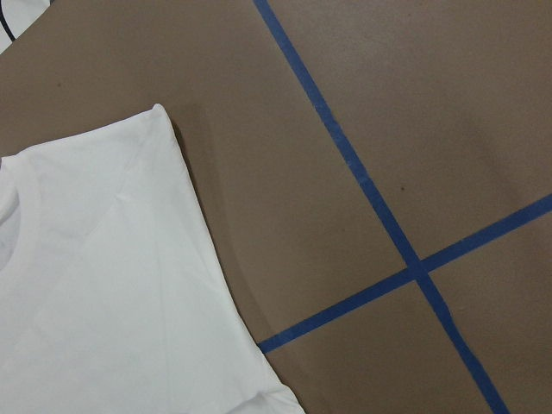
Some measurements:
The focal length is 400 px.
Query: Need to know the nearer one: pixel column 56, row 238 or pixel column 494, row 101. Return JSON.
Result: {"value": "pixel column 494, row 101"}
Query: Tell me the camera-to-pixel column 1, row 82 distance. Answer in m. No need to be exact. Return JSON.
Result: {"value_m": 0.43}
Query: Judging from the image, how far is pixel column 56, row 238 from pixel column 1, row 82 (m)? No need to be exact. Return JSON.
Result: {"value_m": 0.19}
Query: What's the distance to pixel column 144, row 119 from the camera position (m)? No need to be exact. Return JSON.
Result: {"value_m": 0.37}
